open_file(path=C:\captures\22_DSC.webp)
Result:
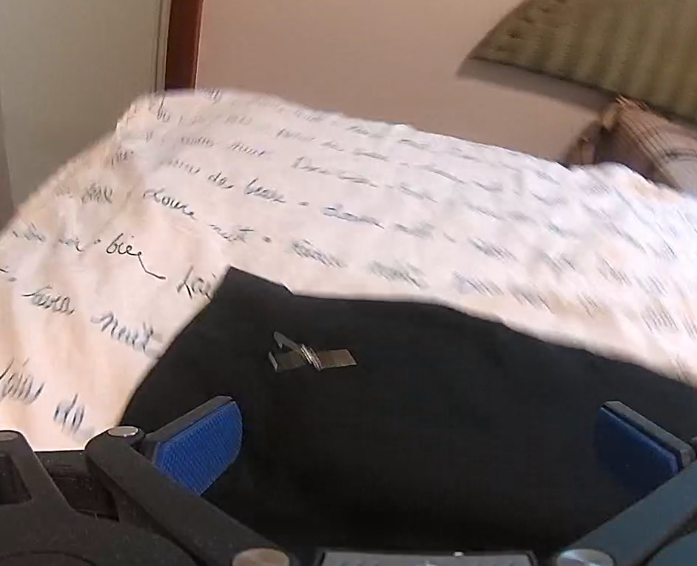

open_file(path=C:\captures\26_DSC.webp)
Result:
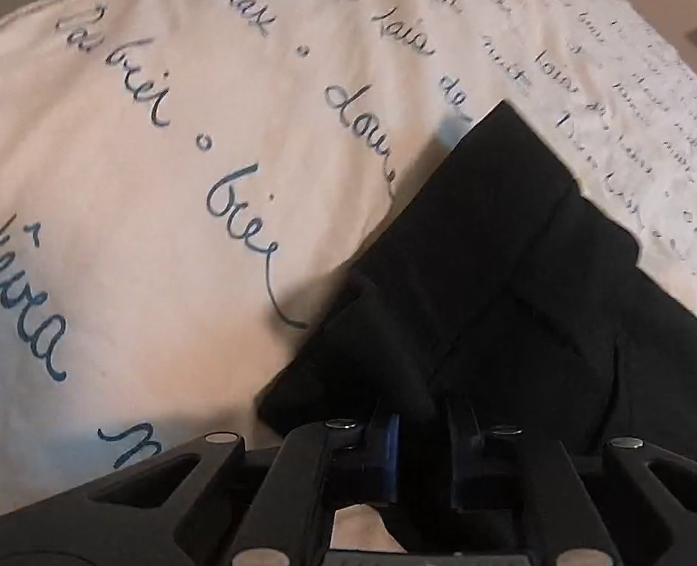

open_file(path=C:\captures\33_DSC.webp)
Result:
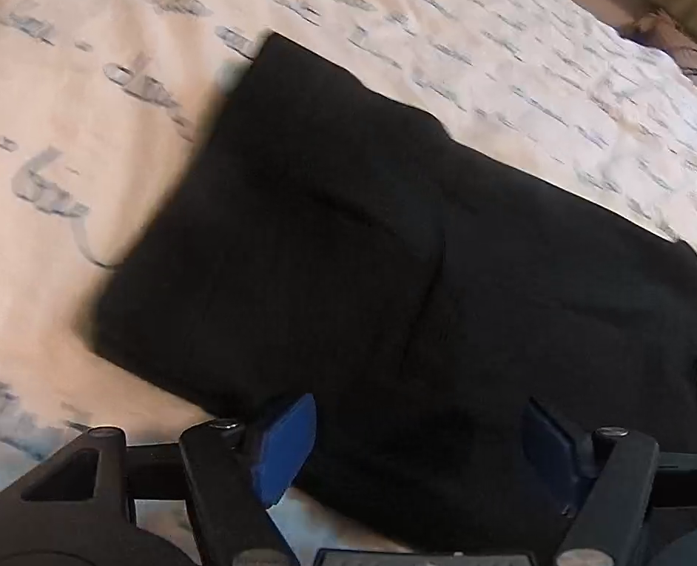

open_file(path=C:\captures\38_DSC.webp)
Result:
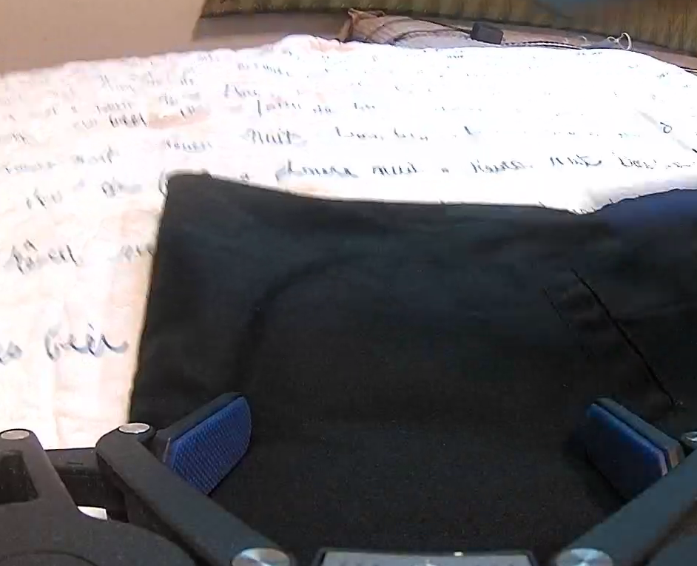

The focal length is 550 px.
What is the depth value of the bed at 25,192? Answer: 29.1 centimetres
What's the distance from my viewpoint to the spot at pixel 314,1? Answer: 130.1 centimetres
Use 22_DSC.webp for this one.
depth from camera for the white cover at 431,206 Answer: 49.4 centimetres
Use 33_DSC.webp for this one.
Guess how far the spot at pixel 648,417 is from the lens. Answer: 21.1 centimetres
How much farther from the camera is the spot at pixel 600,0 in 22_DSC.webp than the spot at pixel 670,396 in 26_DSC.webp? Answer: 91.9 centimetres
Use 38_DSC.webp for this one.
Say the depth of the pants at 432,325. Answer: 18.3 centimetres
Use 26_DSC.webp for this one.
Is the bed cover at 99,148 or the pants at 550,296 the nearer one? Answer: the bed cover
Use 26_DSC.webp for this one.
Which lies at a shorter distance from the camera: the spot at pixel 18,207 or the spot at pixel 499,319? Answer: the spot at pixel 18,207
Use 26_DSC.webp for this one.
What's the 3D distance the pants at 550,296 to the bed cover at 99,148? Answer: 14.9 centimetres
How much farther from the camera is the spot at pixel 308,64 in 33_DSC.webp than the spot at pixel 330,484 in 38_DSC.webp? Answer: 8.9 centimetres
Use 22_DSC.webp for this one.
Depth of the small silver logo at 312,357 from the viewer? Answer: 29.6 centimetres
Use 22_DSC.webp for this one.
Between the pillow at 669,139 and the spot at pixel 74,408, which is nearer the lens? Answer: the spot at pixel 74,408
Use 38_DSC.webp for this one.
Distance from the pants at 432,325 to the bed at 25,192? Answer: 25.9 centimetres
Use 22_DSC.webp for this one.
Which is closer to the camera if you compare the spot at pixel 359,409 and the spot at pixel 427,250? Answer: the spot at pixel 359,409
